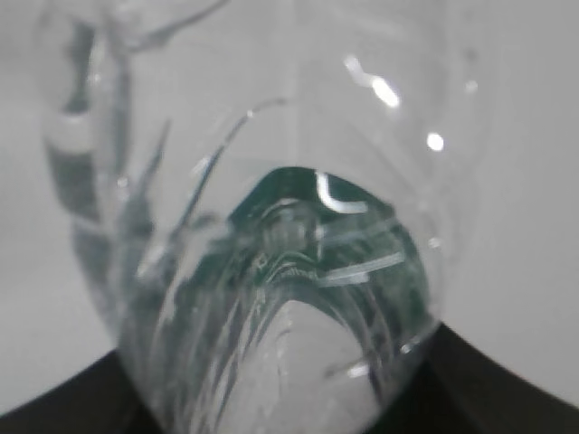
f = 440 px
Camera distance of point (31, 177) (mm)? Roughly 219 mm
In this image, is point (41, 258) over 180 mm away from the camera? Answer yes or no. Yes
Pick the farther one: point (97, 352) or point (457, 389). Point (97, 352)
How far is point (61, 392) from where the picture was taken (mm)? Roughly 69 mm
